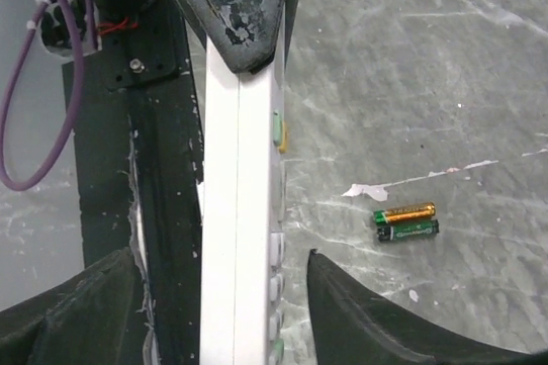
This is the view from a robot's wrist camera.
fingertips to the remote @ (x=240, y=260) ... 3.1 centimeters.
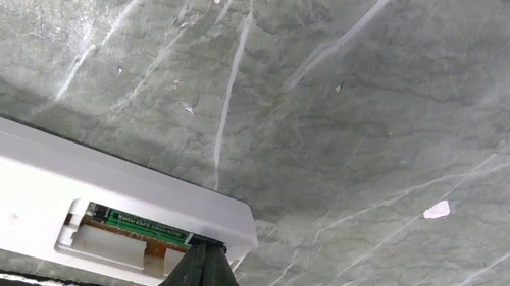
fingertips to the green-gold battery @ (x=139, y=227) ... 2.4 centimeters.
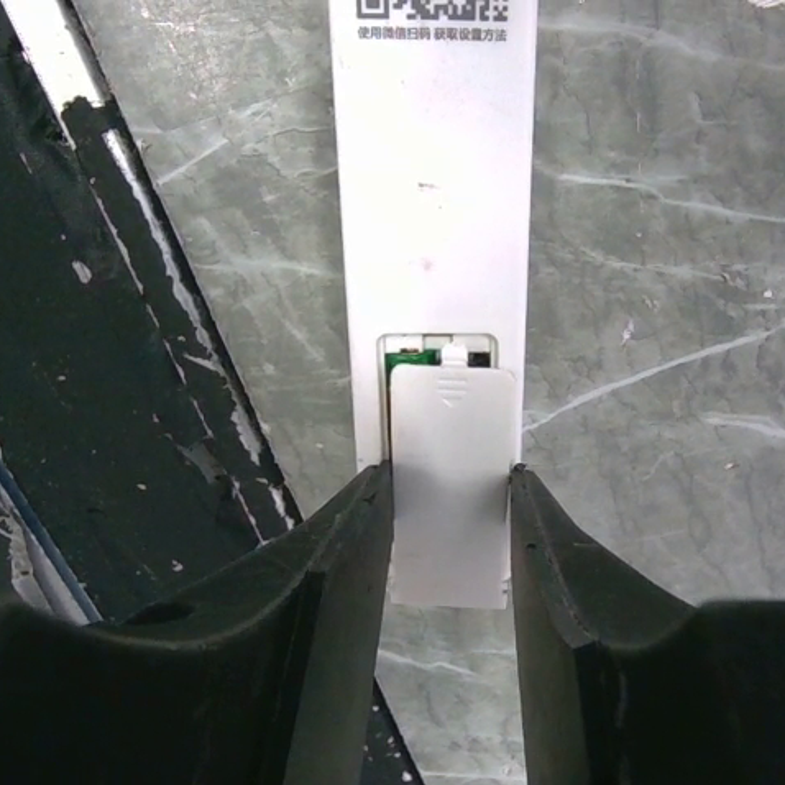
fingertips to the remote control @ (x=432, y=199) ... 5.7 centimeters.
